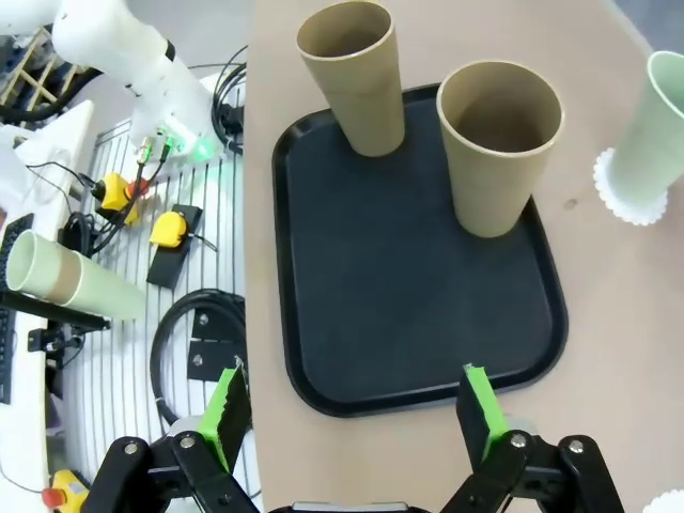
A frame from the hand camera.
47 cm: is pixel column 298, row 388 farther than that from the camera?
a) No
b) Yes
a
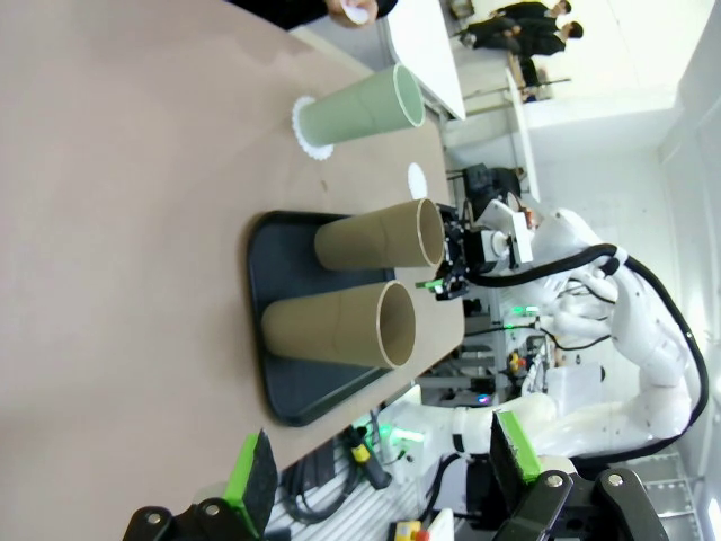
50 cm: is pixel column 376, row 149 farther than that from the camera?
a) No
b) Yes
b
